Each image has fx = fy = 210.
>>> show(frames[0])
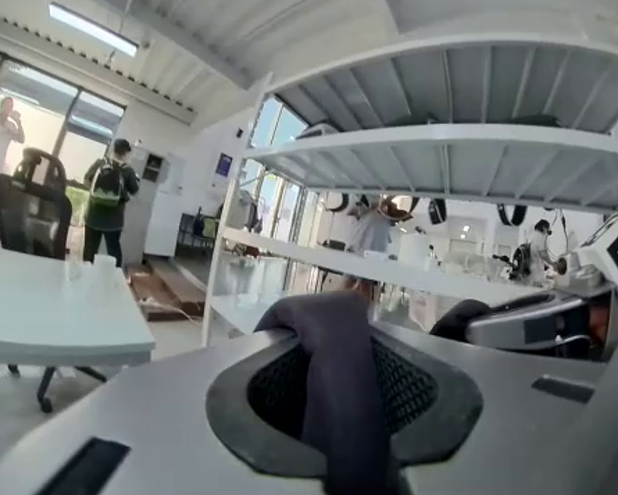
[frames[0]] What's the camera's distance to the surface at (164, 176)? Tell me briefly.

Maybe 3.04 meters.

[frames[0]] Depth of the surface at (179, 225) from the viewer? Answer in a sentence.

It's 3.43 meters away.

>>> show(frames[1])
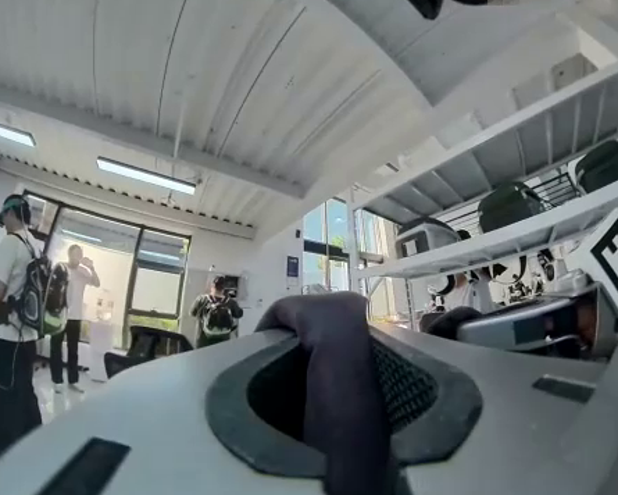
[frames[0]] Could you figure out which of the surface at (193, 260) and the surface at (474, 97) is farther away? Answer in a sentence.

The surface at (193, 260) is the more distant one.

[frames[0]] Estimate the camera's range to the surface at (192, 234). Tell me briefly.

3.58 meters from the camera.

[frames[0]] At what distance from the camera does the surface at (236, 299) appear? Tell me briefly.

Estimated at 1.17 meters.

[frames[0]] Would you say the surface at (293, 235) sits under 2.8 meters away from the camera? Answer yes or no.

Yes.

